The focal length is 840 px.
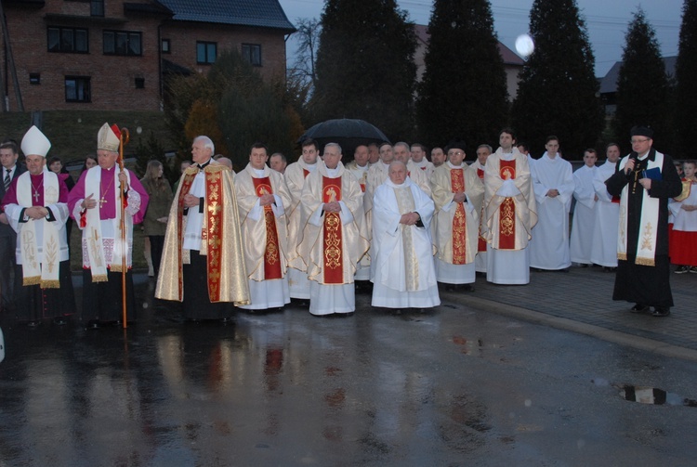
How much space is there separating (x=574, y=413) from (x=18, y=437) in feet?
12.3

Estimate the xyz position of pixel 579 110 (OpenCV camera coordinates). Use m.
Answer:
(8.00, -4.28, 29.17)

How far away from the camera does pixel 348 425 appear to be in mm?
5637

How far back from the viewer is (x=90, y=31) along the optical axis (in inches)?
1551

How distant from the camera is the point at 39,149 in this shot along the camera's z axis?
9297 mm

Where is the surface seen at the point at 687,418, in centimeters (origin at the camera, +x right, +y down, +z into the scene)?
(232, 127, 576)

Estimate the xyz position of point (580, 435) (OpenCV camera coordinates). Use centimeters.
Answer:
(149, 130, 540)

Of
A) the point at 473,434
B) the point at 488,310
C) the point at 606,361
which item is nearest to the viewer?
the point at 473,434

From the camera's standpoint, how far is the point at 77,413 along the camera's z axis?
19.6ft

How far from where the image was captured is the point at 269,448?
5180 millimetres

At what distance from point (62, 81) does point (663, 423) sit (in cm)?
3801

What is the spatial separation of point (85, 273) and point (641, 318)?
6021 mm

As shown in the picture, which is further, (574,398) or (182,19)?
(182,19)

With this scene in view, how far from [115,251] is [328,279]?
241 centimetres

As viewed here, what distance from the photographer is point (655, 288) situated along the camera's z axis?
9.09 m

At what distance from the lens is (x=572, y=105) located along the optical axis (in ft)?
95.4

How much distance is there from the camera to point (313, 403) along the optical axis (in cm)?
618

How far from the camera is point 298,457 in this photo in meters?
5.04

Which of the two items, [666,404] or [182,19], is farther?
[182,19]

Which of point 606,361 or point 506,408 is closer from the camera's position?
point 506,408

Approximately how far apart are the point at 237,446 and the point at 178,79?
17.9m

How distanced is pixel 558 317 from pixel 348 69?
22863 millimetres

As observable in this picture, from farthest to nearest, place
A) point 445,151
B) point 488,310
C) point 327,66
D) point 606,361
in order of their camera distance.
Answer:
point 327,66, point 445,151, point 488,310, point 606,361
